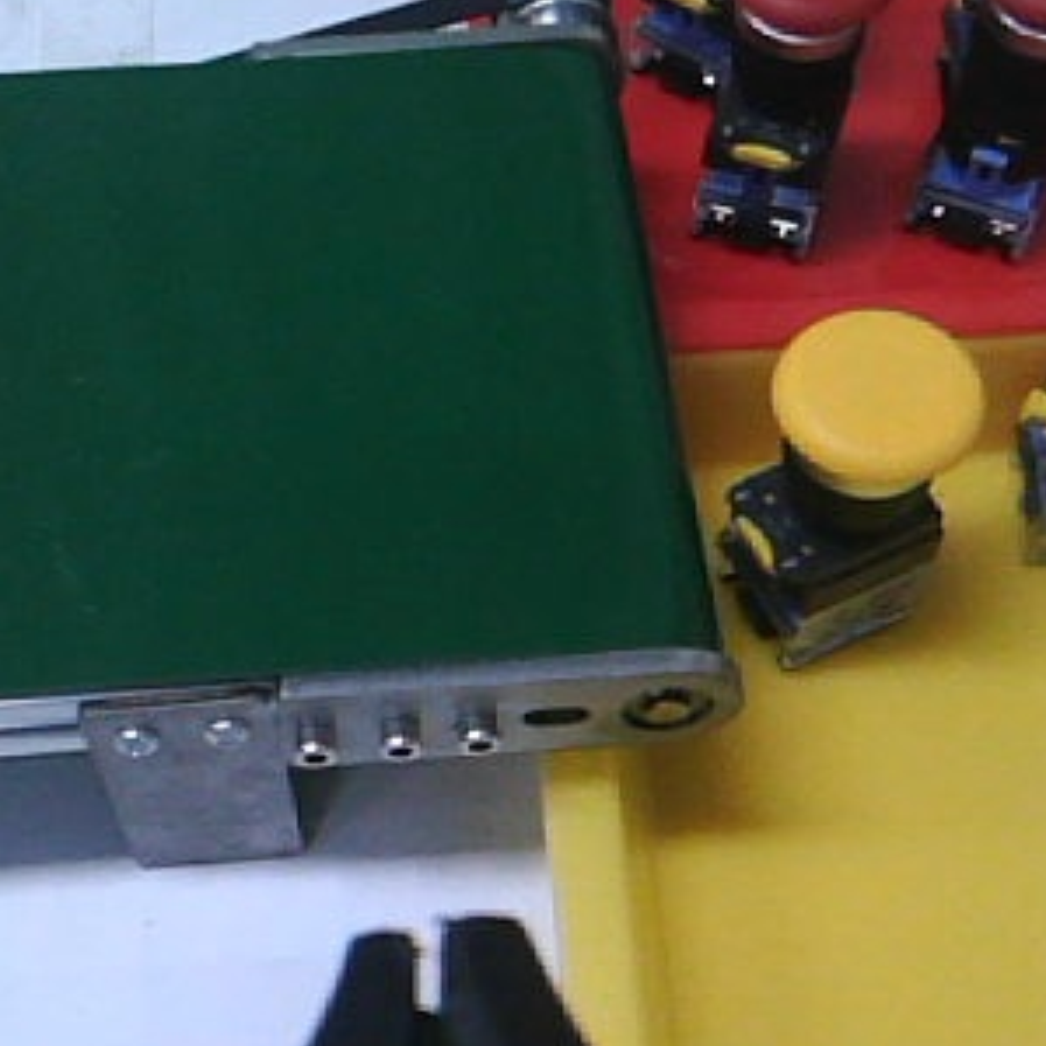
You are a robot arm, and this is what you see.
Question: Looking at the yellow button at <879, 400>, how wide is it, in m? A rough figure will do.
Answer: 0.04 m

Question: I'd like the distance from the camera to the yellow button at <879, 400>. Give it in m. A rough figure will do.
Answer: 0.31 m

